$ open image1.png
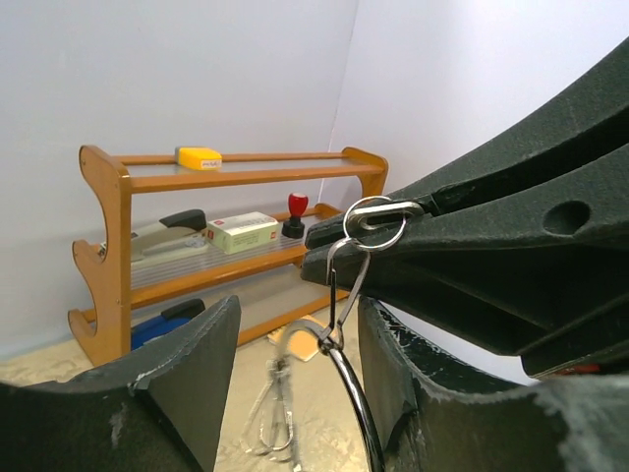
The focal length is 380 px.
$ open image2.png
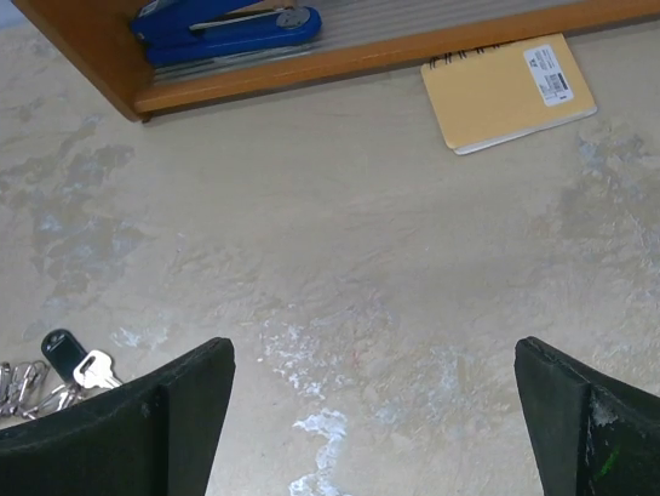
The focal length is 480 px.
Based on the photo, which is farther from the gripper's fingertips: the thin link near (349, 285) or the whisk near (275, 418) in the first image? the whisk
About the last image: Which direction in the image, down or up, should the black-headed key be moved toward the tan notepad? up
